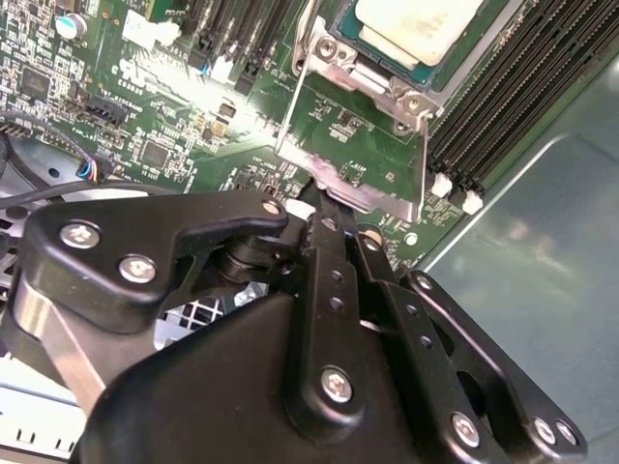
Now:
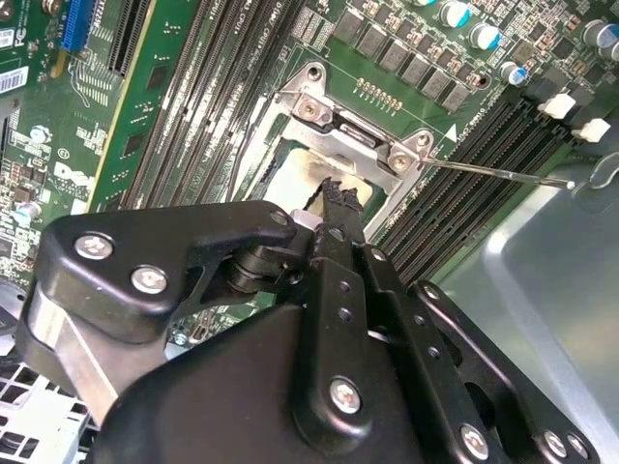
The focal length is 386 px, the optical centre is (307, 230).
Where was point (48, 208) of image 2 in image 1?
[96, 25]
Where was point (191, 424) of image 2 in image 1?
on the gripper
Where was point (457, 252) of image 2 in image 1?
[573, 86]
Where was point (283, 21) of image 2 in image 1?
out of view
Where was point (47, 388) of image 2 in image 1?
hidden
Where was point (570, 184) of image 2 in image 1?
out of view
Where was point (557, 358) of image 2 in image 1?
out of view
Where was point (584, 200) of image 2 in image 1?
out of view
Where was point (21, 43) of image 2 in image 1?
out of view
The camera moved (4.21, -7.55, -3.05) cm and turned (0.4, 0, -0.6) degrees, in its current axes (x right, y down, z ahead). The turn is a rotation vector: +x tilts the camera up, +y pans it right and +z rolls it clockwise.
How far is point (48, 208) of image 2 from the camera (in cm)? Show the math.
Same point in image 1: (96, 25)
Lens distortion: small
Without the rotation = (96, 25) rotated by (-0.4, 0, 0.6) degrees = (99, 26)
Parallax in y = 26 - 208 = -182 px
Pixels from centre = 26 - 230 = -204 px
Depth = (focal length * move down - pixels from centre * move ahead) / parallax = (386 * (-7.55) - (-204) * (-3.05)) / (-182) = (-2914.3 - 622.2) / (-182) = -3536.5 / (-182) = 19.4 cm
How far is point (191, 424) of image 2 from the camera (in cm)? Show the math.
Same point in image 1: it moves with the camera, so can't triangulate
Estimated depth: about 5.3 cm
